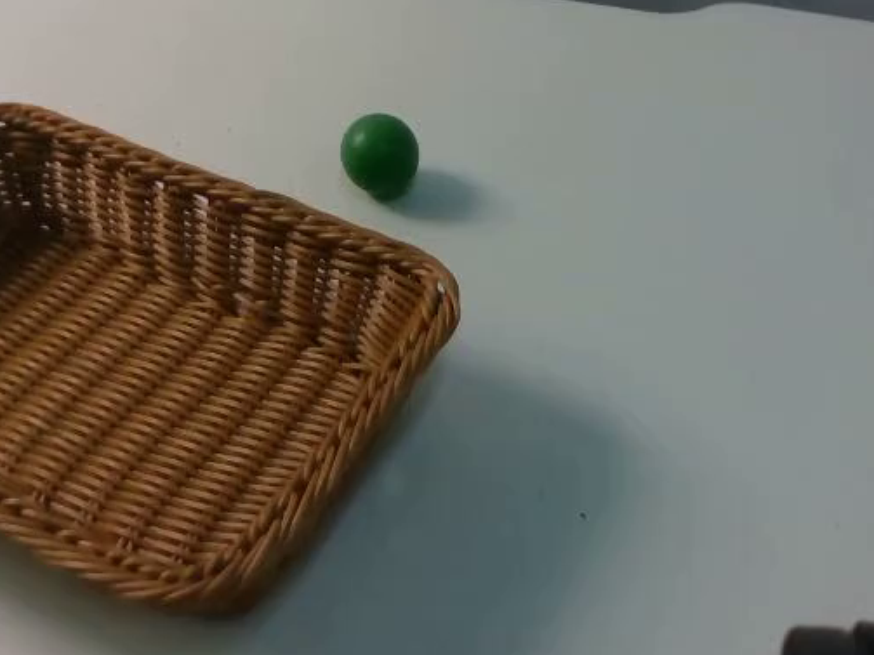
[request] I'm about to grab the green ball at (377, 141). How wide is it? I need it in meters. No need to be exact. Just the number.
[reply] 0.04
